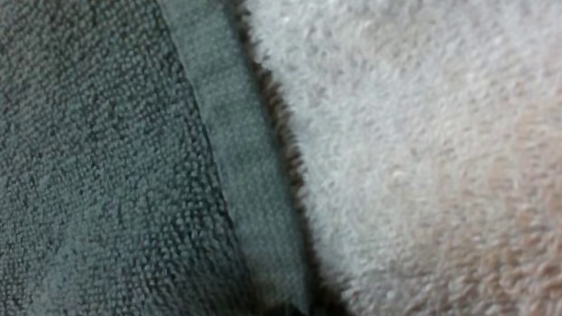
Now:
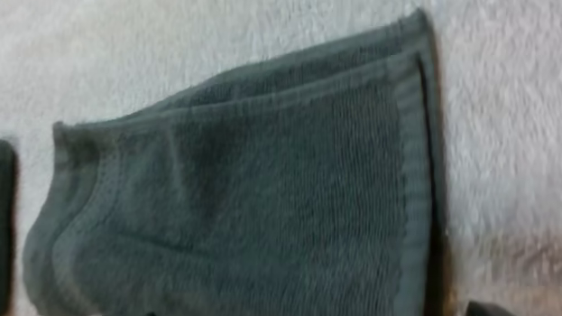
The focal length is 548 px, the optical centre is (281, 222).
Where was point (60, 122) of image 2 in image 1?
out of view
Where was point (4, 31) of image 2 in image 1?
out of view
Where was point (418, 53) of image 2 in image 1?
out of view
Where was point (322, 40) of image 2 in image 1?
out of view
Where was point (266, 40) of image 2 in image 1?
out of view
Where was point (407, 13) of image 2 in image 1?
out of view
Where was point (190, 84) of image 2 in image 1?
out of view
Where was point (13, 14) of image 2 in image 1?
out of view
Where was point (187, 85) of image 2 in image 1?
out of view
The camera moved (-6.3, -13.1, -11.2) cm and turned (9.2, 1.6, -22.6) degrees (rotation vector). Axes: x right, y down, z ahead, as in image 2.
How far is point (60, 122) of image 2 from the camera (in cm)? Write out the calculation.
In image 1: out of view, so can't triangulate
Depth by eye ≈ 42.6 cm
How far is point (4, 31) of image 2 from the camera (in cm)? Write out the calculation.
In image 1: out of view, so can't triangulate
Depth by eye ≈ 50.2 cm
